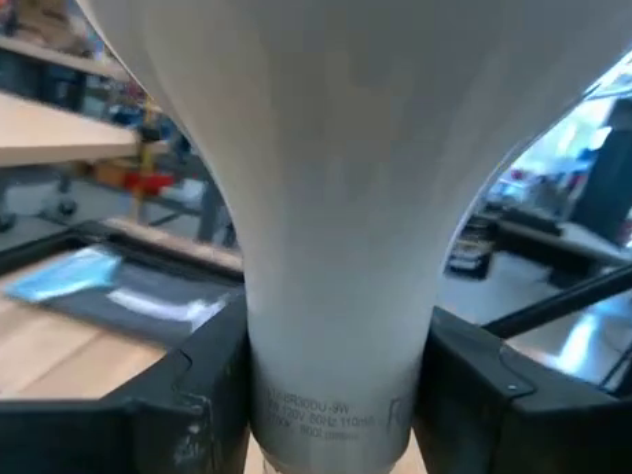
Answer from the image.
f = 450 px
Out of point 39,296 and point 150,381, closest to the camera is point 150,381.
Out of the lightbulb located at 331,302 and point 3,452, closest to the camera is point 3,452.
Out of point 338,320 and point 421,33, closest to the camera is point 421,33.
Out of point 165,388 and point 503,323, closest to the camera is point 165,388.
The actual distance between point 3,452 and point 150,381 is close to 2.7 cm.
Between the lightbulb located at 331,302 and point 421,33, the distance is 3.9 cm.
